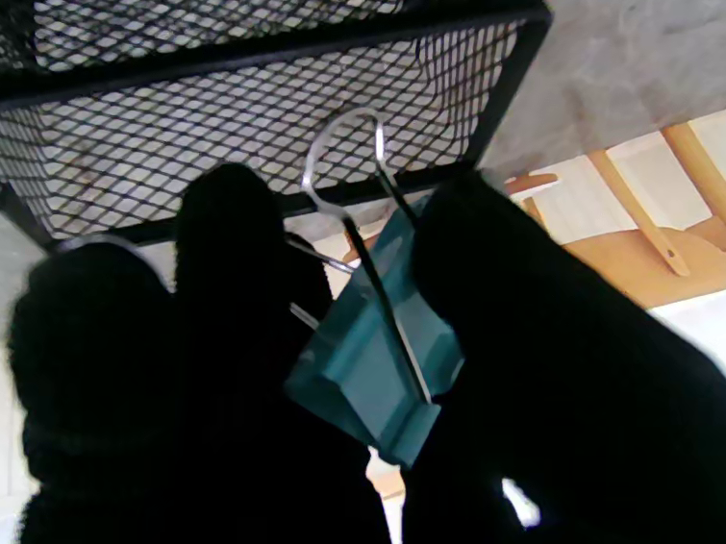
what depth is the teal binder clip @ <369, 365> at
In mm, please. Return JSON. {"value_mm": 99}
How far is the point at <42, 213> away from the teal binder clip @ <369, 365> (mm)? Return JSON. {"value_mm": 78}
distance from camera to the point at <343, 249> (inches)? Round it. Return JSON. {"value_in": 14}
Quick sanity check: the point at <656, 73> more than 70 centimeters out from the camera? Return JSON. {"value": false}
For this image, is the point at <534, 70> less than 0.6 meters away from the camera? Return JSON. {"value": true}
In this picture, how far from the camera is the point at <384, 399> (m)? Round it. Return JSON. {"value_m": 0.10}
